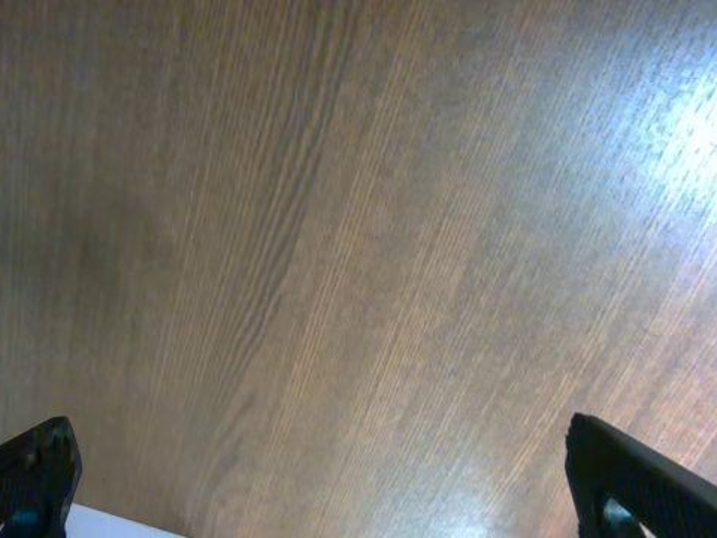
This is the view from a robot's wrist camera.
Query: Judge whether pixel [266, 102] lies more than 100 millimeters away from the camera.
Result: Yes.
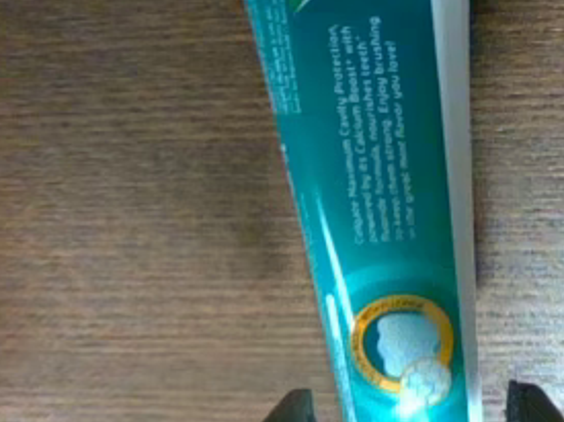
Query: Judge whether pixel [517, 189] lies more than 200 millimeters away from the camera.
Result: No.
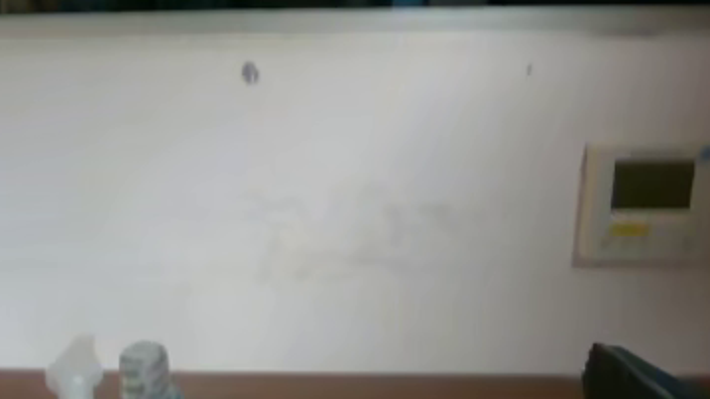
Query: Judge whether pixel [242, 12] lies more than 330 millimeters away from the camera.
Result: Yes.
